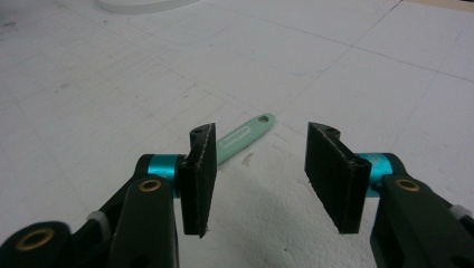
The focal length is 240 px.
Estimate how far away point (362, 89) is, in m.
0.190
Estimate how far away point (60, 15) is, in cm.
36.6
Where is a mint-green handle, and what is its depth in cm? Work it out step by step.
Position in the image: (246, 134)
Edge pixels: (237, 127), (248, 144)
Size in the image = √((248 - 237)² + (144 - 127)²) = 20 px
Real size ≈ 1.4 cm
Distance = focal length × real size / size in the image = 240 × 1.4 / 20 = 16.8 cm
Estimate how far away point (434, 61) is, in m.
0.206
